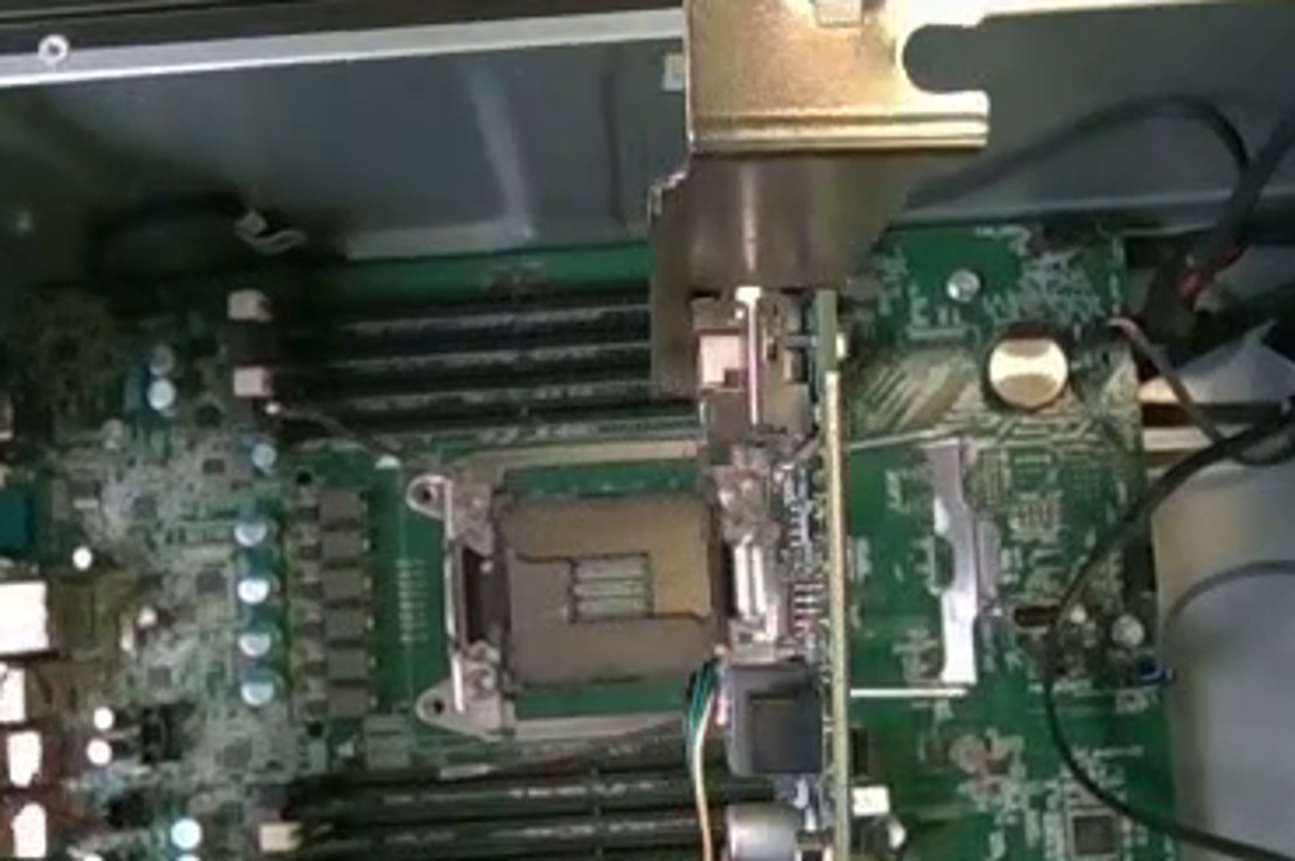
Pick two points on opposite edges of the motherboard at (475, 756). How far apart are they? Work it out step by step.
Actual size ≈ 29.7 cm
Opposite edges: (7, 779), (1165, 723)
Size in pixels = √((1165 − 7)² + (779 − 723)²) = 1159 px
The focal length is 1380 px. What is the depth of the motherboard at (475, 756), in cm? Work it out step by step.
Depth = focal length × actual size ÷ size in pixels = 1380 × 29.7 ÷ 1159 = 35.4 cm
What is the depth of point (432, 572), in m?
0.363
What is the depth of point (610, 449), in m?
0.364
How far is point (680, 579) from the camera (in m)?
0.360
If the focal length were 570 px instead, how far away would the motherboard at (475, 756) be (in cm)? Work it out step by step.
Depth = focal length × actual size ÷ size in pixels = 570 × 29.7 ÷ 1159 = 14.6 cm
